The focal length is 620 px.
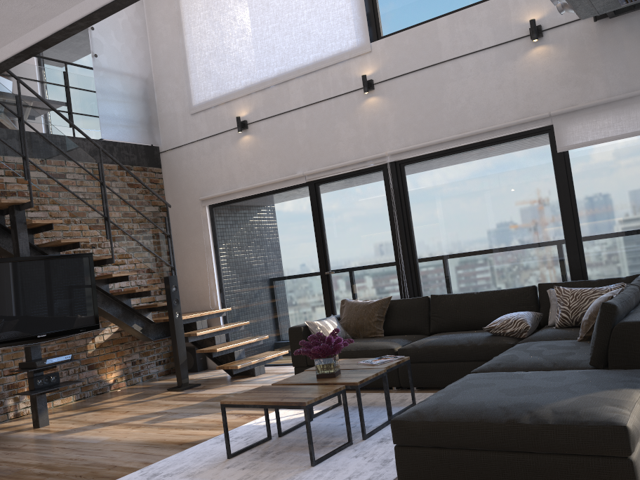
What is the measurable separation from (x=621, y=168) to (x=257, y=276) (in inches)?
161

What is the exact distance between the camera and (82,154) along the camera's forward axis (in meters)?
6.08

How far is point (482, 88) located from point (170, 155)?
416cm

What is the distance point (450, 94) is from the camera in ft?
19.6

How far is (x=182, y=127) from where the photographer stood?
26.1 ft

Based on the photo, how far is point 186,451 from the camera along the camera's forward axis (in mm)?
4030

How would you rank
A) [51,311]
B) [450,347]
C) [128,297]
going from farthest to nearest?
[128,297], [51,311], [450,347]

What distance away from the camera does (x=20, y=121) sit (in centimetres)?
557

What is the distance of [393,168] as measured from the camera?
6.36 metres

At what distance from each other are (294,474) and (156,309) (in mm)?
4097

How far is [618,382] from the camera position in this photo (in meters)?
2.84

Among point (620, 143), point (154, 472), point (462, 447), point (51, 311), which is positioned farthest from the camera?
point (51, 311)

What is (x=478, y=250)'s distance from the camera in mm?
5953

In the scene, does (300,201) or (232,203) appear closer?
(300,201)

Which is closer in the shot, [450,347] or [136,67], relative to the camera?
[450,347]

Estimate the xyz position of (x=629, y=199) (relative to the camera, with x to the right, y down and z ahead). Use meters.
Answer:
(2.60, -0.34, 5.22)

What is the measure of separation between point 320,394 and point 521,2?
404 cm

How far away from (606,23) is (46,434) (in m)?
5.79

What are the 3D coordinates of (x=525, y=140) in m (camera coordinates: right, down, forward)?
(1.88, -0.90, 5.67)

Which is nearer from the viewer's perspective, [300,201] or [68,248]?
[68,248]

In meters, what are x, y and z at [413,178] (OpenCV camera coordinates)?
(0.95, -0.62, 6.30)

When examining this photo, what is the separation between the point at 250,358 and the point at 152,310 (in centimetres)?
125

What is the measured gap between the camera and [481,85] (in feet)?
19.0
